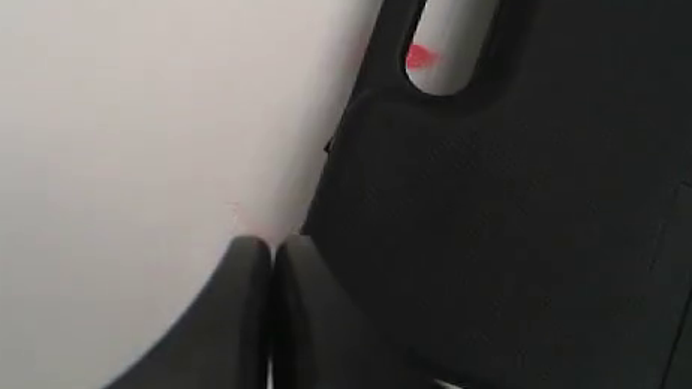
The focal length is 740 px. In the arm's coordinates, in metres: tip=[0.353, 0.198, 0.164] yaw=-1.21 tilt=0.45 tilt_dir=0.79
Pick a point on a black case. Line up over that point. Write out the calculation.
Black case: pixel (535, 226)
Spot straight below the gripper: (331, 245)
Gap right in the image ≈ 0.062 m
Gap up in the image ≈ 0.009 m
Image right, in the arm's axes = (cos(yaw), sin(yaw)) = (cos(-1.21), sin(-1.21)) = (0.353, -0.936)
Image up, in the arm's axes = (-sin(yaw), cos(yaw)) = (0.936, 0.353)
Move = gap right × image right + gap up × image up = 0.062 × (0.353, -0.936) + 0.009 × (0.936, 0.353) = (0.030, -0.055) m
New position = tip + move = (0.353, 0.198) + (0.030, -0.055) = (0.383, 0.143) m
Length of the move = √(0.030² + (-0.055)²) = 0.063 m
Lined up before moving (within 0.02 m)? 0.063 ≥ 0.02, so no
